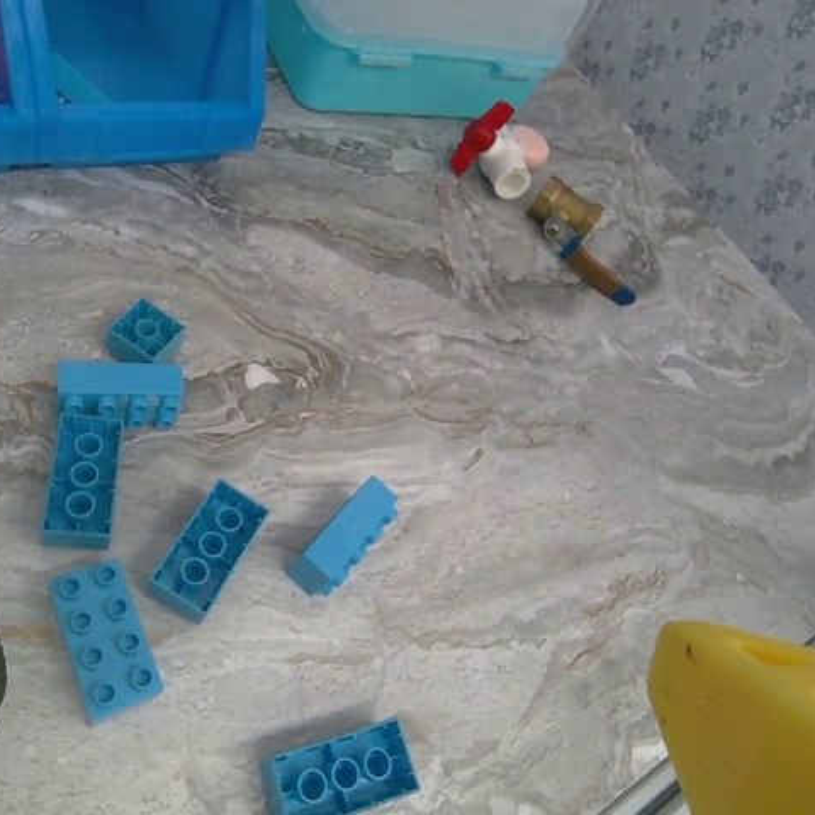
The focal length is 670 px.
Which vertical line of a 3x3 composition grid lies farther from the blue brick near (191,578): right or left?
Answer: right
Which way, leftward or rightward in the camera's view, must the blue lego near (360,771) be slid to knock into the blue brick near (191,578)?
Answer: leftward
